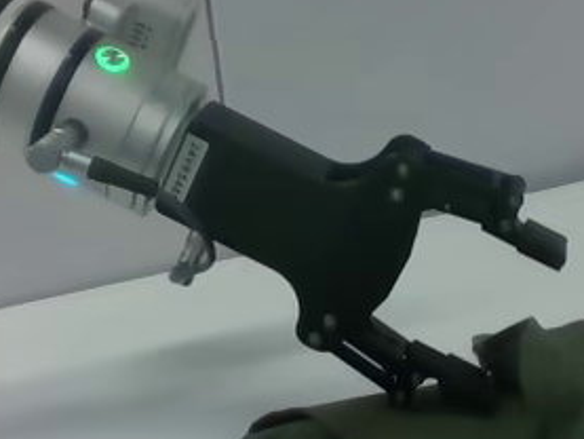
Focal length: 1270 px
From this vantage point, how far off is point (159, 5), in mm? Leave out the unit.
534

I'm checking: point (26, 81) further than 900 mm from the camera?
No

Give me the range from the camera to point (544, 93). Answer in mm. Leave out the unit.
932

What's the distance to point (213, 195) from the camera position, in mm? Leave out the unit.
511

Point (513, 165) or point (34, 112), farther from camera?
point (513, 165)

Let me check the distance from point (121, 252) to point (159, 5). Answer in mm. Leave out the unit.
314

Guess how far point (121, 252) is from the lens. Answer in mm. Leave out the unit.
823

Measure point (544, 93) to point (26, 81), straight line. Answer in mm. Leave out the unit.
522

